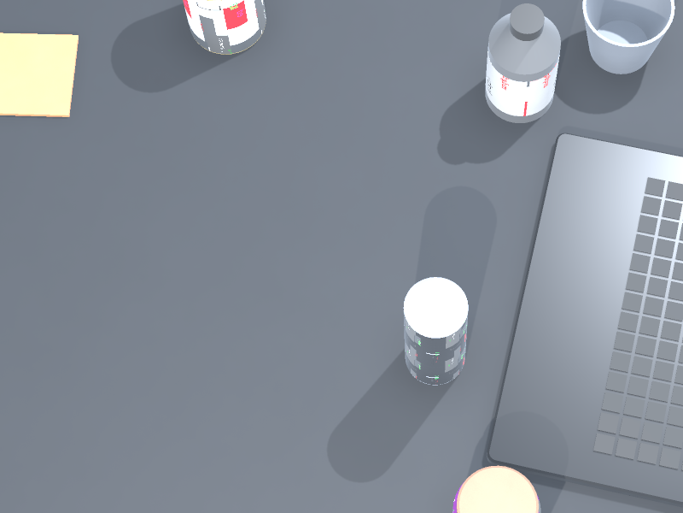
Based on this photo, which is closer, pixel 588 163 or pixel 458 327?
pixel 458 327

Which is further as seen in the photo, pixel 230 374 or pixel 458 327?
pixel 230 374

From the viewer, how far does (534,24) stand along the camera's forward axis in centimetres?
157.6

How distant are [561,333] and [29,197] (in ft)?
1.657

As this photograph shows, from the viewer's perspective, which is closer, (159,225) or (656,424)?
(656,424)

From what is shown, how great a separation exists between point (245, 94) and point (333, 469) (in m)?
0.374

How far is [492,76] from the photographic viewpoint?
1.645m

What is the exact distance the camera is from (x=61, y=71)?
173.3cm

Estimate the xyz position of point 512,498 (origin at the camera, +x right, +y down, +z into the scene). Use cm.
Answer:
(13.6, 19.1, 144.8)

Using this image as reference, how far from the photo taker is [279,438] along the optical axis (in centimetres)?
159.4

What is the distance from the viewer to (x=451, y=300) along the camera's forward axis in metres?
1.492

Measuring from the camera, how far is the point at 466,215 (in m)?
1.665

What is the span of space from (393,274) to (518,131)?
184 millimetres

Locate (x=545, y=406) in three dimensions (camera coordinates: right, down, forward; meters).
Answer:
(0.177, 0.130, 1.582)

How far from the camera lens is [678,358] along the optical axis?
1.593 meters

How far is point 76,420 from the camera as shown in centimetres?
160.8

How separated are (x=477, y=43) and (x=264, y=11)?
20.4 centimetres
